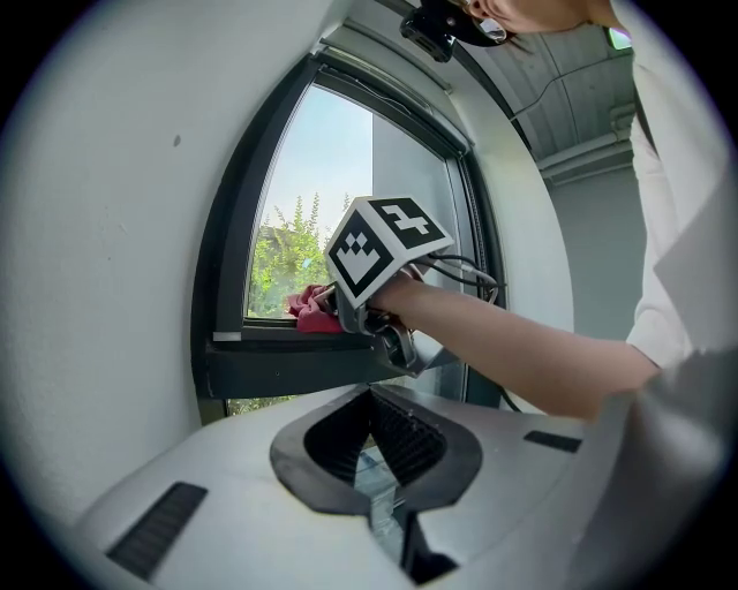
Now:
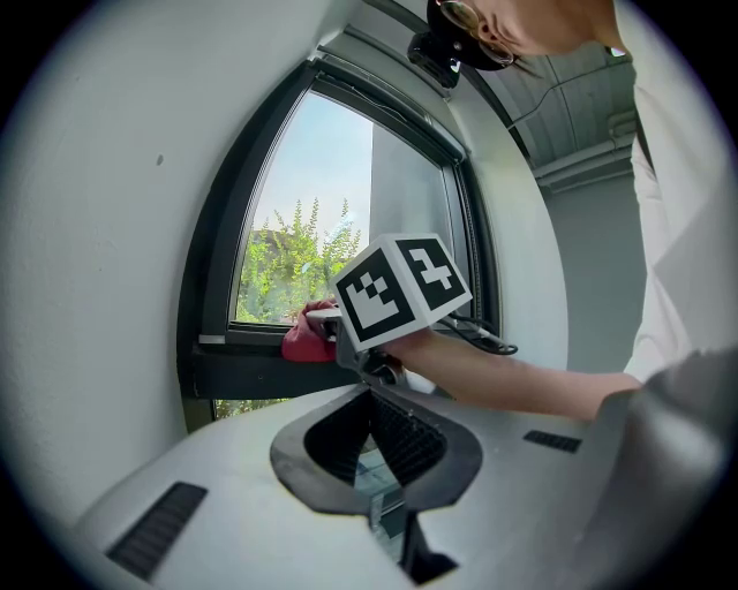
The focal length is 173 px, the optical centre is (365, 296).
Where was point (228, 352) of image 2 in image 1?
[243, 349]
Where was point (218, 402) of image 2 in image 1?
[229, 401]
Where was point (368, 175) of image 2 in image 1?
[374, 169]
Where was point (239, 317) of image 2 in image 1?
[247, 314]
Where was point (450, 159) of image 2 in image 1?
[454, 152]
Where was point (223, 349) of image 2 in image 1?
[238, 346]
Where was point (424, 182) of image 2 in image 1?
[428, 175]
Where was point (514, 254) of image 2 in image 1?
[520, 246]
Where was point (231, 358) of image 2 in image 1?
[245, 356]
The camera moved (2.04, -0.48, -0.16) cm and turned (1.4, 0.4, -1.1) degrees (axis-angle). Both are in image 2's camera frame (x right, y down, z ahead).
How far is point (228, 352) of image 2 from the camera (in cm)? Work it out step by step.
Match in image 1: (243, 349)
Lens distortion: too large to triangulate
Depth ≈ 17.7 cm
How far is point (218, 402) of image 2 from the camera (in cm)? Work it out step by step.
Match in image 1: (229, 401)
Lens distortion: too large to triangulate
Depth ≈ 20.6 cm
